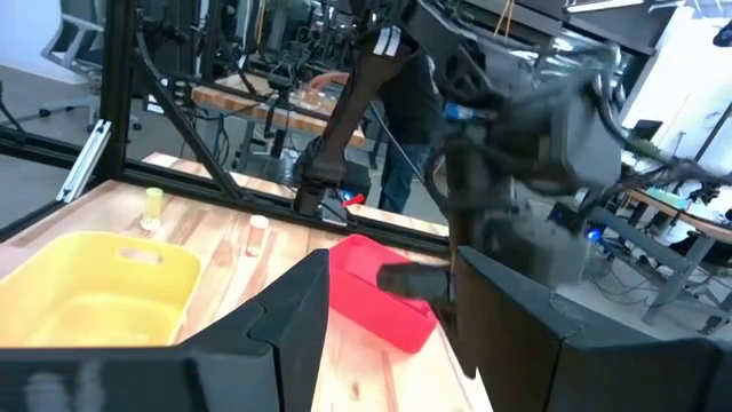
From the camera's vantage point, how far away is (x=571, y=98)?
0.744 ft

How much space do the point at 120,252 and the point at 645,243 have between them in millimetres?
3616

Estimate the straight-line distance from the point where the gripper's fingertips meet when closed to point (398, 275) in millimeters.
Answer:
165

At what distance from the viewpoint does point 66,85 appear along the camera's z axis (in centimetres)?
352.5

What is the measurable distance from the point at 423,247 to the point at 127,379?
0.759m

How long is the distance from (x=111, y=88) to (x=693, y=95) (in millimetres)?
6123

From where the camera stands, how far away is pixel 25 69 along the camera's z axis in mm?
3335

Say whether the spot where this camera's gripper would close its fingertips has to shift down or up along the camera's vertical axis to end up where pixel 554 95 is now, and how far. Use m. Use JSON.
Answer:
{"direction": "up", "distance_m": 0.087}

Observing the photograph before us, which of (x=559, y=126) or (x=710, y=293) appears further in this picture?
(x=710, y=293)

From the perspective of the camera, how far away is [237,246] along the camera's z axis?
1.975 ft

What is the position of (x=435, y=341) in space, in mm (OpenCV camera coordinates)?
(101, 198, 532)

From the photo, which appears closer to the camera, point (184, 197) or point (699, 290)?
point (184, 197)

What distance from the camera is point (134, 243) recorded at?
408mm

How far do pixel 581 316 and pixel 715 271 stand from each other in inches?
155.94

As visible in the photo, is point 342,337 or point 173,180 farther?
point 173,180

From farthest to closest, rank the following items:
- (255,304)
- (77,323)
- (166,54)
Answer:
(166,54) → (77,323) → (255,304)

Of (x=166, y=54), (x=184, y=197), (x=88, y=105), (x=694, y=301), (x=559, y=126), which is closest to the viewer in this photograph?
(x=559, y=126)

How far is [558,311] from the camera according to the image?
6.9 centimetres

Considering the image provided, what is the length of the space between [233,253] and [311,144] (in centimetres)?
24.6

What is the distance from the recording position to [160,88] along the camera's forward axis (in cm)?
62.4

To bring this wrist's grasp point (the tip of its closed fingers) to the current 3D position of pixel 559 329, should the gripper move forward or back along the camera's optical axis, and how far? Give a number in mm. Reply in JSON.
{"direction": "back", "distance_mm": 46}

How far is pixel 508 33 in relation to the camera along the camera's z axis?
15.698 ft

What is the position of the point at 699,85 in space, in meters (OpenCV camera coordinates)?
(4.128, -1.446, 4.562)

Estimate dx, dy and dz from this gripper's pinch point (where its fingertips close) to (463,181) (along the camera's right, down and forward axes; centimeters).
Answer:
(6.8, -3.5, 18.6)

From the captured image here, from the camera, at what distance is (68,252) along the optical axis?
378 millimetres

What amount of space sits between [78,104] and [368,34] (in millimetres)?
3700

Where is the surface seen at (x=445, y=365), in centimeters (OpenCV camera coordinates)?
(10.7, 21.6, 49.4)
